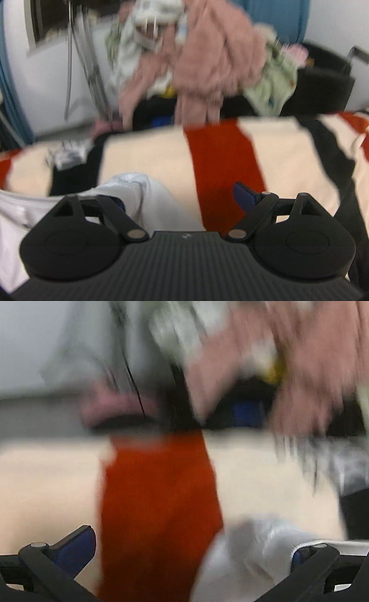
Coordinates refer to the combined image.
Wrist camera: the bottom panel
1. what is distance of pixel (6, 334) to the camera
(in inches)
35.9
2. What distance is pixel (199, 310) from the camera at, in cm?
66.9
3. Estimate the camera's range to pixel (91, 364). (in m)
1.098
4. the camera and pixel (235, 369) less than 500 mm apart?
Nope.
